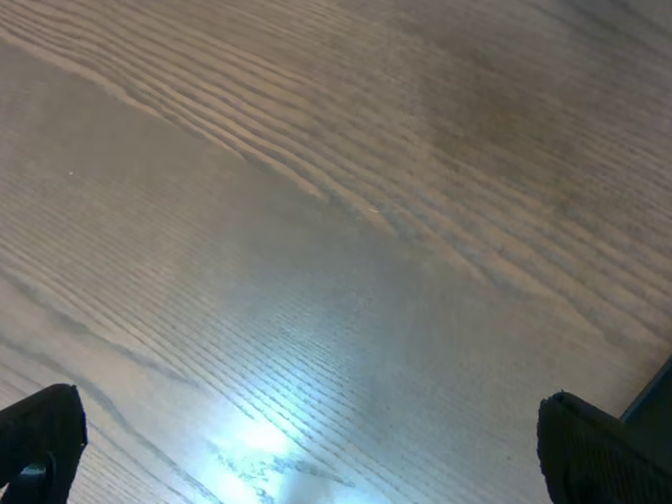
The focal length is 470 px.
1. Work out how far the point at <336, 158> is from the camera's viewpoint.
1: 53 centimeters 2: 37 centimeters 3: 25 centimeters
2
2. Can you tell how far the point at <55, 246> is from the camera?
1: 16 centimeters 2: 40 centimeters 3: 25 centimeters 4: 63 centimeters
2
3. how far is the point at <510, 341> from the point at <80, 318> in real life
1: 35 centimeters 2: 60 centimeters
1
4. closer one? the point at <80, 318> / the point at <639, 46>
1: the point at <639, 46> 2: the point at <80, 318>
1
5. how far the point at <55, 246> from the point at <480, 156>
1: 37 centimeters 2: 17 centimeters
1
6. Along the viewing direction, how far away is the point at <480, 156>?
1: 4 centimeters 2: 35 centimeters 3: 18 centimeters 4: 9 centimeters
2
7. the depth at the point at <510, 341>?
1: 7 centimeters 2: 20 centimeters 3: 34 centimeters 4: 12 centimeters
3
8. Distance from the point at <639, 46> to the point at <334, 277>?
1: 27 centimeters 2: 45 centimeters
1
